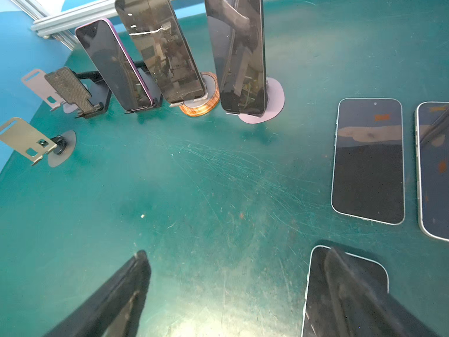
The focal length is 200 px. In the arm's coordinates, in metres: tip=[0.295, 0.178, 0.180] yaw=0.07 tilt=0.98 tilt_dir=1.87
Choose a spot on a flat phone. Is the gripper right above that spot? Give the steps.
Flat phone: at (319, 296)
Spot straight below the gripper: (277, 257)
Gap right in the image ≈ 0.041 m
Gap up in the image ≈ -0.035 m
Image right, in the arm's axes = (cos(yaw), sin(yaw)) = (cos(0.07), sin(0.07)) = (0.998, 0.070)
Image up, in the arm's axes = (-sin(yaw), cos(yaw)) = (-0.070, 0.998)
Move = gap right × image right + gap up × image up = 0.041 × (0.998, 0.070) + (-0.035) × (-0.070, 0.998) = (0.043, -0.032) m
Target = tip + move = (0.295, 0.178) + (0.043, -0.032) = (0.338, 0.146) m
Length of the move = √(0.043² + (-0.032)²) = 0.054 m
Lined up (within 0.02 m)? 0.054 ≥ 0.02, so no
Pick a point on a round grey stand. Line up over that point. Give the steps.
Round grey stand: at (273, 104)
Spot straight below the gripper: (277, 257)
Gap right in the image ≈ 0.016 m (measured in the arm's xy plane; from this camera angle, the point appears left of the landing spot)
Gap up in the image ≈ 0.205 m
Image right, in the arm's axes = (cos(yaw), sin(yaw)) = (cos(0.07), sin(0.07)) = (0.998, 0.070)
Image up, in the arm's axes = (-sin(yaw), cos(yaw)) = (-0.070, 0.998)
Move = gap right × image right + gap up × image up = 0.016 × (0.998, 0.070) + 0.205 × (-0.070, 0.998) = (0.002, 0.206) m
Target = tip + move = (0.295, 0.178) + (0.002, 0.206) = (0.297, 0.384) m
Length of the move = √(0.002² + 0.206²) = 0.206 m
Lined up before the move (within 0.02 m)? 0.206 ≥ 0.02, so no
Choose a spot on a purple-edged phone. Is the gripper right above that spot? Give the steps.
Purple-edged phone: at (112, 64)
Spot straight below the gripper: (277, 257)
Gap right in the image ≈ -0.244 m
Gap up in the image ≈ 0.282 m
Image right, in the arm's axes = (cos(yaw), sin(yaw)) = (cos(0.07), sin(0.07)) = (0.998, 0.070)
Image up, in the arm's axes = (-sin(yaw), cos(yaw)) = (-0.070, 0.998)
Move = gap right × image right + gap up × image up = -0.244 × (0.998, 0.070) + 0.282 × (-0.070, 0.998) = (-0.263, 0.264) m
Target = tip + move = (0.295, 0.178) + (-0.263, 0.264) = (0.032, 0.442) m
Length of the move = √((-0.263)² + 0.264²) = 0.373 m
Lined up (within 0.02 m)? 0.373 ≥ 0.02, so no
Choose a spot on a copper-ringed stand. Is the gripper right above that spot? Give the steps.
Copper-ringed stand: at (200, 105)
Spot straight below the gripper: (277, 257)
Gap right in the image ≈ -0.111 m
Gap up in the image ≈ 0.227 m
Image right, in the arm's axes = (cos(yaw), sin(yaw)) = (cos(0.07), sin(0.07)) = (0.998, 0.070)
Image up, in the arm's axes = (-sin(yaw), cos(yaw)) = (-0.070, 0.998)
Move = gap right × image right + gap up × image up = -0.111 × (0.998, 0.070) + 0.227 × (-0.070, 0.998) = (-0.127, 0.219) m
Target = tip + move = (0.295, 0.178) + (-0.127, 0.219) = (0.168, 0.397) m
Length of the move = √((-0.127)² + 0.219²) = 0.253 m
Lined up (within 0.02 m)? 0.253 ≥ 0.02, so no
